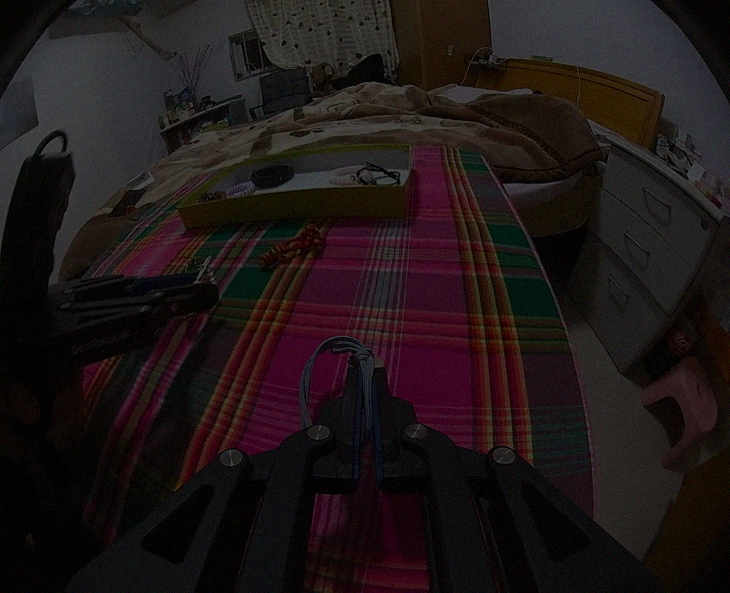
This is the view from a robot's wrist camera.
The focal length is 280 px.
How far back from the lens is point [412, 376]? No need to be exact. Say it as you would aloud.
fourteen centimetres
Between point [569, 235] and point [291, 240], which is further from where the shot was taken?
point [569, 235]
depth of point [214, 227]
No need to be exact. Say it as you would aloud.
twenty-nine centimetres
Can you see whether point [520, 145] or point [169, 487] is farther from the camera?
point [520, 145]
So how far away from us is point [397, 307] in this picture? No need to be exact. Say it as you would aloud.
eighteen centimetres
